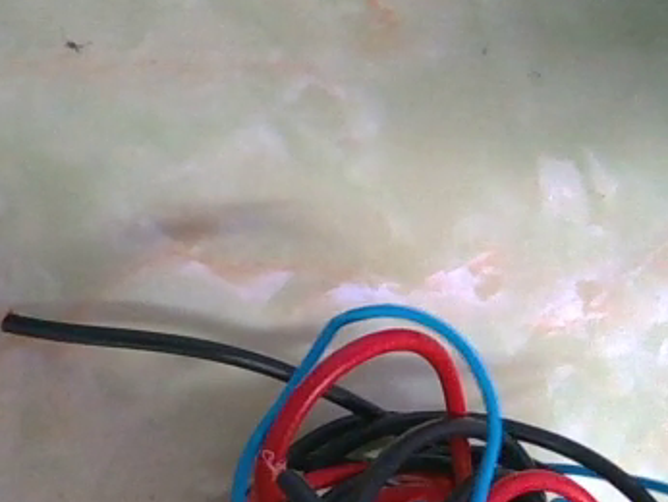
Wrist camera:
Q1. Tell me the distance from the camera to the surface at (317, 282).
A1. 0.147 meters

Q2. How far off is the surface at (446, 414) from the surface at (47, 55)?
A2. 0.094 meters

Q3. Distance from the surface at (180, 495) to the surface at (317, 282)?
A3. 0.047 meters

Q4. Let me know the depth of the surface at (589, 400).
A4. 0.176 meters

